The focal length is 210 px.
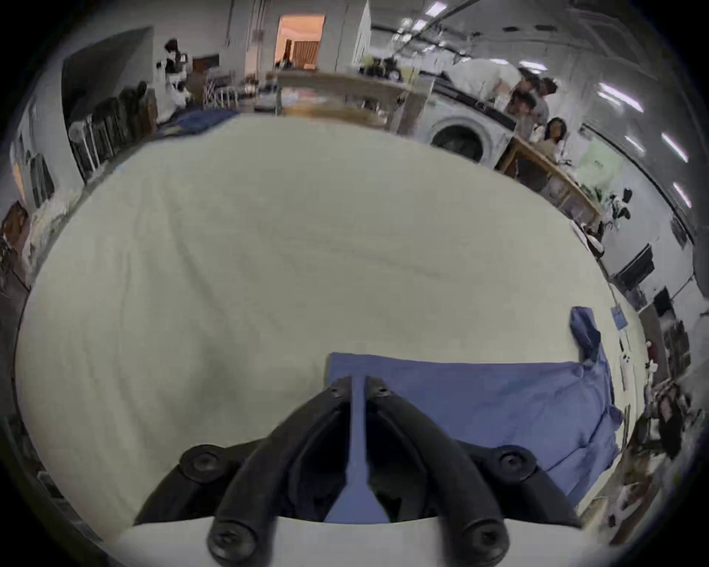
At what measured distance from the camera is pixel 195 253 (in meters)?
0.195

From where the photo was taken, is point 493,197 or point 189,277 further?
point 493,197

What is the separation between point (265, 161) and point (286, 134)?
18.2 cm

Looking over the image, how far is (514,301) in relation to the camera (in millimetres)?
256

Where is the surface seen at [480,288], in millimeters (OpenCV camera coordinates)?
(170, 6, 252)

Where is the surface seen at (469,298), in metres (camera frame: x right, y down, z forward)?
(0.144, 0.018, 0.239)

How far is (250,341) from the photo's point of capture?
162mm

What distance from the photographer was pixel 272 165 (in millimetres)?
323

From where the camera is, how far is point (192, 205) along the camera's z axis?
0.766 ft

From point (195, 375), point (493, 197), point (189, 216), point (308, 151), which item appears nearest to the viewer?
point (195, 375)

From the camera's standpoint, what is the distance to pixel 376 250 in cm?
24.8

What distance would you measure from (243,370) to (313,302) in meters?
0.088

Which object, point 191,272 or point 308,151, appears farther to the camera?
point 308,151

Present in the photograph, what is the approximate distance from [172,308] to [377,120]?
1.529 m

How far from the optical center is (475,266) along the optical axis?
10.82 inches

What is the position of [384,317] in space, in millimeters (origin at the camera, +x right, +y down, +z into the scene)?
(29, 33, 202)

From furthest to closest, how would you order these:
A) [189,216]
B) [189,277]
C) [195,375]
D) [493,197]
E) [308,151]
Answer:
1. [493,197]
2. [308,151]
3. [189,216]
4. [189,277]
5. [195,375]

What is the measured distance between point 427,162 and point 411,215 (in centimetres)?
29.7

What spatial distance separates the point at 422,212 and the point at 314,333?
0.258 metres

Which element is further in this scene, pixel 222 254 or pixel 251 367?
pixel 222 254

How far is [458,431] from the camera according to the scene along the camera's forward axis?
0.132m

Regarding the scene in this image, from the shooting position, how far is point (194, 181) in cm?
26.5

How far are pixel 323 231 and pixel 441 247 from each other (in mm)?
164
